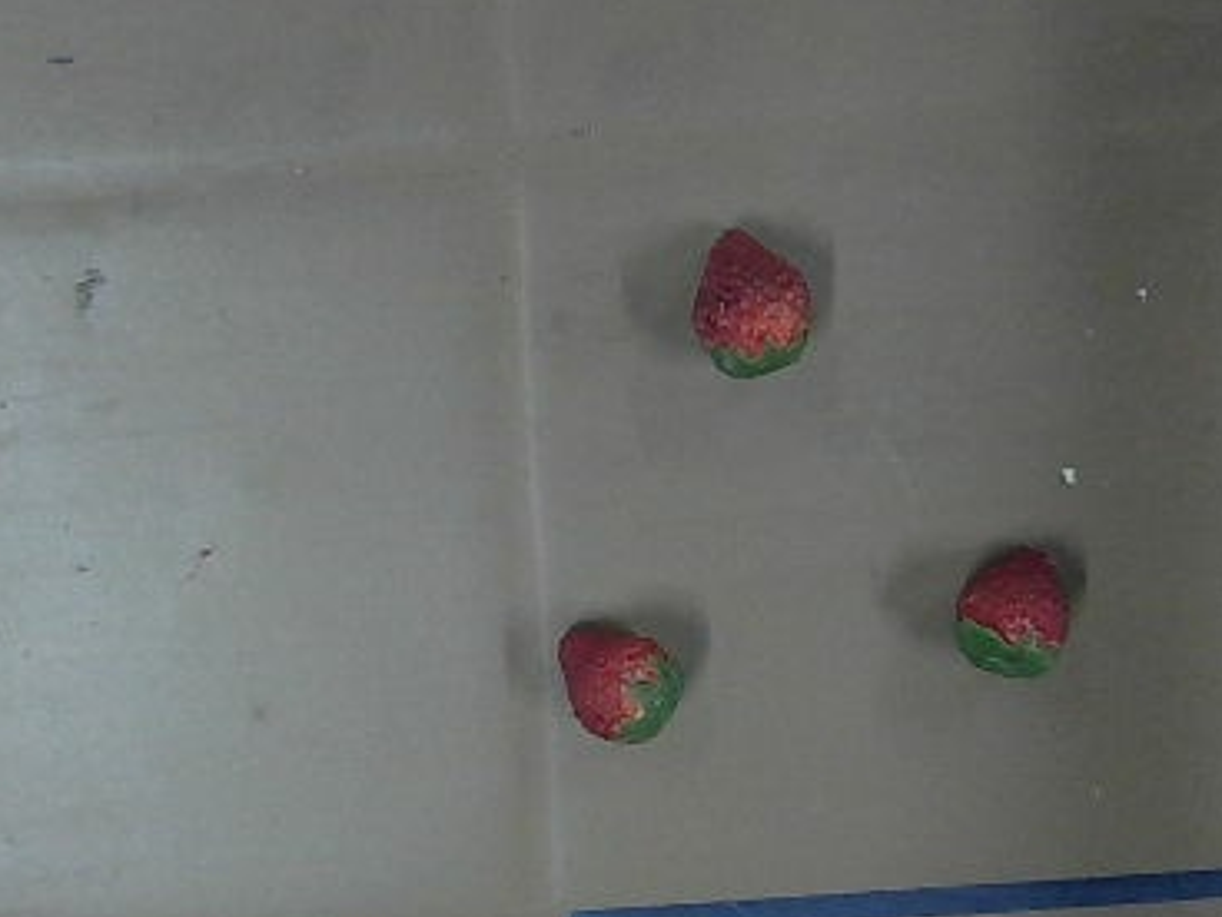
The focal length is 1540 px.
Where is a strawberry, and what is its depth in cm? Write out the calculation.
Location: (752, 307)
Endpoints: (733, 372), (772, 253)
Apparent size = √((772 − 733)² + (372 − 253)²) = 125 px
True size ≈ 3.3 cm
Depth = focal length × true size / apparent size = 1540 × 3.3 / 125 = 40.7 cm
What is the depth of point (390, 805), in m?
0.471
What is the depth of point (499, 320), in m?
0.432
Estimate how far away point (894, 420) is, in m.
0.441
